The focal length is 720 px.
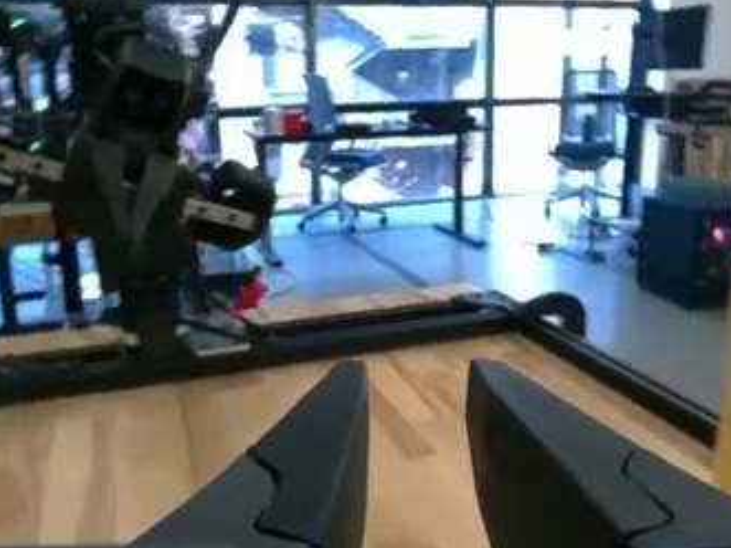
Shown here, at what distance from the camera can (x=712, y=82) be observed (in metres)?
3.715

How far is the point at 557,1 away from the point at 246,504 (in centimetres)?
540.0

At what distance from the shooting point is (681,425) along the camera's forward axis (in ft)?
1.761

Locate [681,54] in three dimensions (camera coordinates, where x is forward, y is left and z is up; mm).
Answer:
(3861, -1703, 1185)

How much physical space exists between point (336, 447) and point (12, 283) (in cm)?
272.1

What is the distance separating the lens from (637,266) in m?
3.593

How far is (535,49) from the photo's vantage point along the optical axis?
16.400 ft

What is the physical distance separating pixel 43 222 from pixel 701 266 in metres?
2.771

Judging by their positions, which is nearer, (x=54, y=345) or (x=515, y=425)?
(x=515, y=425)

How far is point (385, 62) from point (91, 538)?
182.58 inches

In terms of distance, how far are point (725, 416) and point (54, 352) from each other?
564 mm

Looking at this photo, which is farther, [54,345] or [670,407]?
[54,345]

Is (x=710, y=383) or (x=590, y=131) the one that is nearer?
(x=710, y=383)

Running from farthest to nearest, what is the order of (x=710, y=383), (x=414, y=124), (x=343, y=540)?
(x=414, y=124)
(x=710, y=383)
(x=343, y=540)

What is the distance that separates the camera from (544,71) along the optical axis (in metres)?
5.052

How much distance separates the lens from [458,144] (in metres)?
4.704

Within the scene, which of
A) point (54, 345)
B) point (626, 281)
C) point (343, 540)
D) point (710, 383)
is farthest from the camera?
point (626, 281)

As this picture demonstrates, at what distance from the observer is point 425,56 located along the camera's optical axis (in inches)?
190.81

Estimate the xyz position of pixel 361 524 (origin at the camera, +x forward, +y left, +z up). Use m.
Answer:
(0.090, 0.001, -0.031)

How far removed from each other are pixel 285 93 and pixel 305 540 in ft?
15.621

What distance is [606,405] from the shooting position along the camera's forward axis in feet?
1.893

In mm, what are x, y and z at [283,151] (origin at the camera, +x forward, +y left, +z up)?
(4474, 509, 763)

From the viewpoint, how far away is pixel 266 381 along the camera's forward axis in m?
0.633
